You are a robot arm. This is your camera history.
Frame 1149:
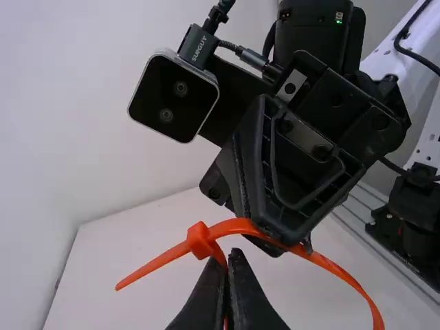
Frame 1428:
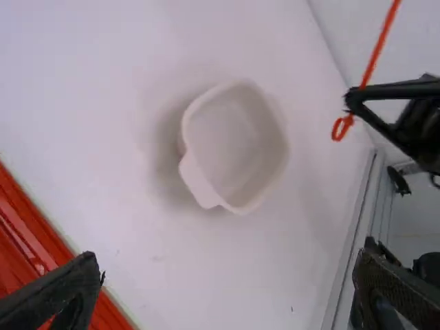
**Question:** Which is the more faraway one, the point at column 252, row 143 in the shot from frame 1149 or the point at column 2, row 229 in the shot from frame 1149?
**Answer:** the point at column 2, row 229 in the shot from frame 1149

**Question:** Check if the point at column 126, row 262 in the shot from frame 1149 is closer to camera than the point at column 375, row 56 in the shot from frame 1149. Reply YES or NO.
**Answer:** NO

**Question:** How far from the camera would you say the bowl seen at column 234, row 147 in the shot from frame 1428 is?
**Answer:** 38.2 cm

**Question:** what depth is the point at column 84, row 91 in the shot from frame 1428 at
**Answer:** 25.3 cm

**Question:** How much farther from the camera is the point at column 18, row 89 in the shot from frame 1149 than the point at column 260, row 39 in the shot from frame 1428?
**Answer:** 15.4 cm

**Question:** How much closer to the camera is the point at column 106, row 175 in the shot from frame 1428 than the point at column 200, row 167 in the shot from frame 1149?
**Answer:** 66.3 cm

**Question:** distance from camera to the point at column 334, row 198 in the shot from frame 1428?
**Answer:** 57.8 cm

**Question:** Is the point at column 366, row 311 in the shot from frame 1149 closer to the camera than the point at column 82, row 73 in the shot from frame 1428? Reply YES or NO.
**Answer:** NO

